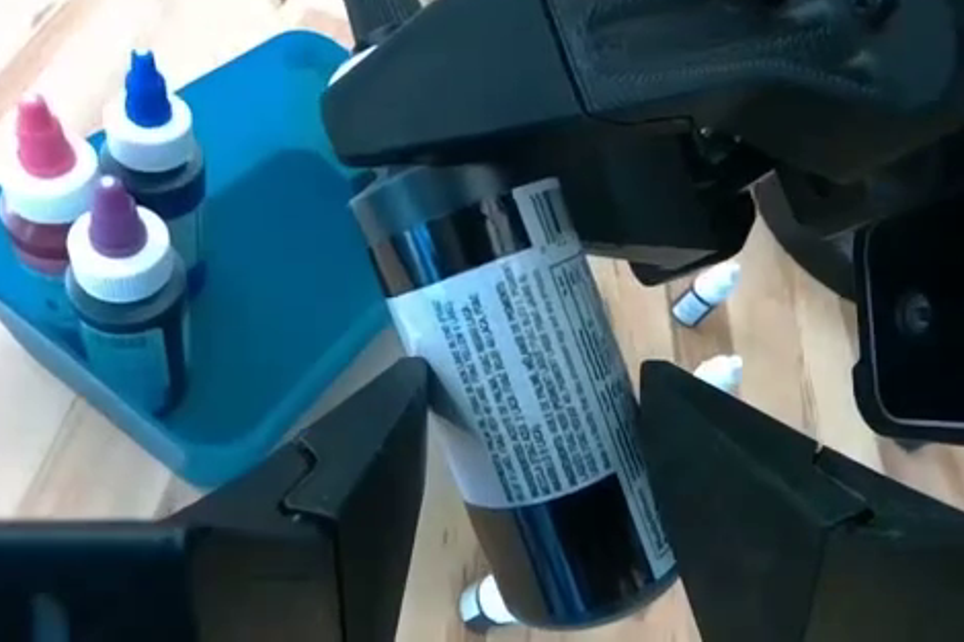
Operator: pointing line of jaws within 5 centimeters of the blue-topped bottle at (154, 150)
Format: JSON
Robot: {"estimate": false}
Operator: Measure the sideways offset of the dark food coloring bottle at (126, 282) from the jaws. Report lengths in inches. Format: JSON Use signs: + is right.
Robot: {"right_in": -4}
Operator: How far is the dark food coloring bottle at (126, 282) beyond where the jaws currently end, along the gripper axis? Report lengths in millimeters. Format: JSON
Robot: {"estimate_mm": 80}
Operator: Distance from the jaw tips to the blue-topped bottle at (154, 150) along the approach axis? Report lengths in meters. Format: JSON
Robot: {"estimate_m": 0.12}
